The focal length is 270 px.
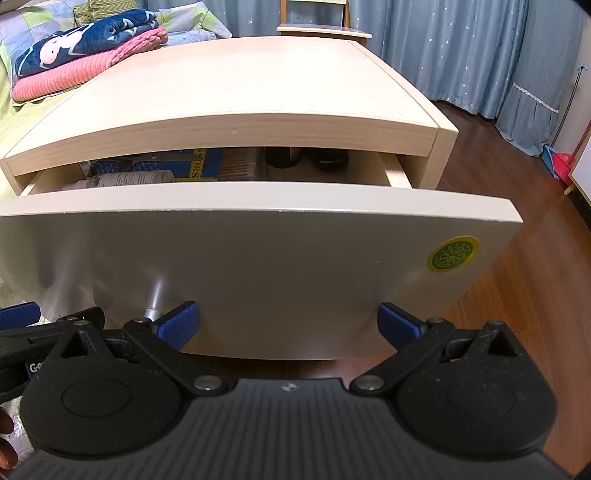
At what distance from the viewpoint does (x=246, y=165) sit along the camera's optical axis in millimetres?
231

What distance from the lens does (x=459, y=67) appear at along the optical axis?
3.856 feet

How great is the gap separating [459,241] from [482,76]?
177.9 centimetres

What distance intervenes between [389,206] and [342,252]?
23 millimetres

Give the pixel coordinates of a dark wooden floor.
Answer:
(517, 295)

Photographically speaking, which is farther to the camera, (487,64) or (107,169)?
(487,64)

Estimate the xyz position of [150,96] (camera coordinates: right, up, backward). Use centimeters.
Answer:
(-9.5, 9.6, -15.3)

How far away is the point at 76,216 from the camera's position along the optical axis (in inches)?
3.12

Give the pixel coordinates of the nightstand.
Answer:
(236, 92)

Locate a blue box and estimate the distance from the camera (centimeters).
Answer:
(200,166), 20.3 centimeters

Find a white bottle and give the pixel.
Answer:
(129, 180)

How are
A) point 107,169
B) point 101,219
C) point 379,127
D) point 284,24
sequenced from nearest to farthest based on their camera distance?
point 101,219
point 379,127
point 107,169
point 284,24

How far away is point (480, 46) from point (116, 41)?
5.673 feet

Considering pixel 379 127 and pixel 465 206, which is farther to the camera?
pixel 379 127

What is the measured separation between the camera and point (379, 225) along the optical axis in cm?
8.5

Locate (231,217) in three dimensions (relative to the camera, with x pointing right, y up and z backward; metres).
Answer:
(-0.018, 0.006, -0.082)

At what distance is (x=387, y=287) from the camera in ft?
0.367

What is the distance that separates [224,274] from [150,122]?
3.67 inches

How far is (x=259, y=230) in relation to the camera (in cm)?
8.6

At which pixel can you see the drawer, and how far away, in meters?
(259, 259), 0.097 meters

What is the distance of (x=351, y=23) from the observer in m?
0.787

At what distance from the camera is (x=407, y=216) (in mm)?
82
